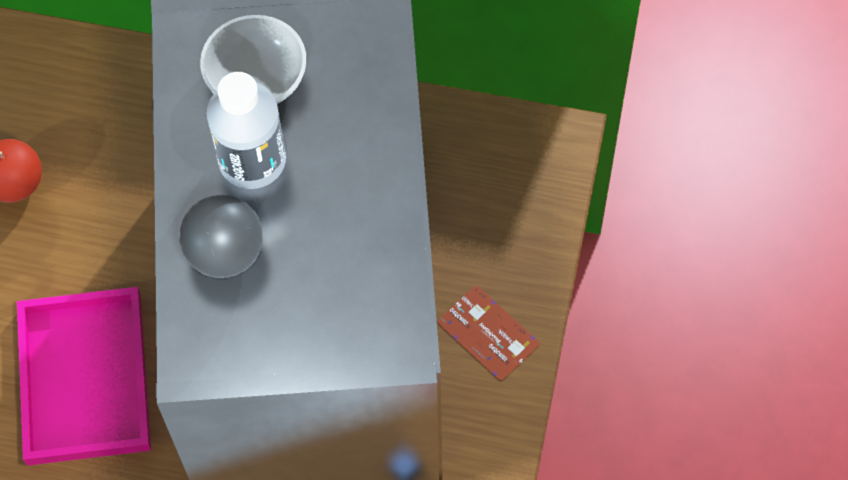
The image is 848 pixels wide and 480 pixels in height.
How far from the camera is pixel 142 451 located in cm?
175.7

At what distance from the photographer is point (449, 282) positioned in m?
1.823

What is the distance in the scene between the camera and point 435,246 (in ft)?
6.034

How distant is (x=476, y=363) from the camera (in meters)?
1.789

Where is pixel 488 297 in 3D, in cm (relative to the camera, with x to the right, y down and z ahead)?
(6.2, 5.5, 181.5)

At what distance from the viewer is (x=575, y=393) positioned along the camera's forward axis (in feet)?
8.887

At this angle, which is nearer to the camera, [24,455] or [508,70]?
[24,455]

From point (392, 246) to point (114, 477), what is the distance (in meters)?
0.401

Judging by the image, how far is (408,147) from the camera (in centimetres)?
156.6

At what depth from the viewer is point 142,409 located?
5.757 ft

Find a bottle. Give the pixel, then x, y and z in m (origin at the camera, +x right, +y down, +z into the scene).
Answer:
(246,132), at (-0.138, -0.083, 1.473)

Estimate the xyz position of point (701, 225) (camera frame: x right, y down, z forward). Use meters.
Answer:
(0.412, -0.022, 2.815)

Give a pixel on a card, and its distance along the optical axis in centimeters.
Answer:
(488, 332), 180.1 centimeters

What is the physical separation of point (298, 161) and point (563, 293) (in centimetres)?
36.7

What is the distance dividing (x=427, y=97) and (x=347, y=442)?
1.463ft

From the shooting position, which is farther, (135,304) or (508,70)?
(508,70)

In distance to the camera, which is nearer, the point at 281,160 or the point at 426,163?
the point at 281,160

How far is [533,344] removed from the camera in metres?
1.795

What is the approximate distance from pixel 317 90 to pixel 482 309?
12.85 inches
